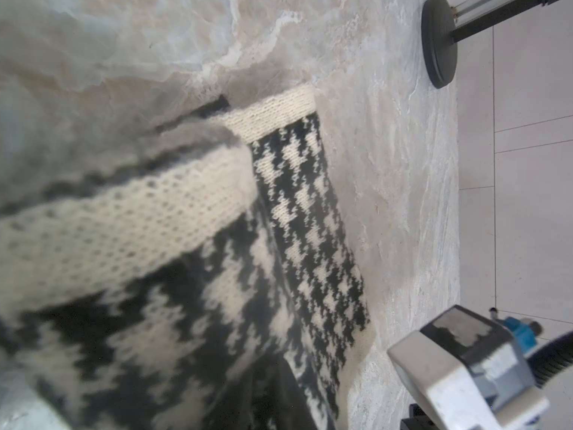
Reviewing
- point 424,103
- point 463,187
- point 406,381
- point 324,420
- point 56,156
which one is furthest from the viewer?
point 463,187

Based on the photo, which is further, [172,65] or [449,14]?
[449,14]

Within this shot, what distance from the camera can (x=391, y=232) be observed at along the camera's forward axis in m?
0.29

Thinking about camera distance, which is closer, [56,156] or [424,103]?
[56,156]

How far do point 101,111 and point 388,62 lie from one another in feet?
0.96

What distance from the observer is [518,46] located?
1.732 ft

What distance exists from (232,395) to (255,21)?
0.613ft

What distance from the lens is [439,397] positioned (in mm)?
118

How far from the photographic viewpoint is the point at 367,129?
25.8 centimetres

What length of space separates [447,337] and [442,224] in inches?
12.93

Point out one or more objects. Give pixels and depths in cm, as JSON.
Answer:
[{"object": "scarf", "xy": [305, 223], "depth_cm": 17.9}]

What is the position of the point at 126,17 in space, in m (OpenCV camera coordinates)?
(-0.072, -0.083, 0.110)

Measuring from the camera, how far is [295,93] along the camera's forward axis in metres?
0.18

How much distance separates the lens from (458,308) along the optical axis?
0.15m

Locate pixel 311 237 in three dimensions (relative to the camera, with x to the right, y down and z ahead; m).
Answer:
(0.018, 0.016, 0.185)

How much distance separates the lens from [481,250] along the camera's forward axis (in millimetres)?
586

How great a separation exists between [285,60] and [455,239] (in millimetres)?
432

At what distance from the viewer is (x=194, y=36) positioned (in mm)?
132
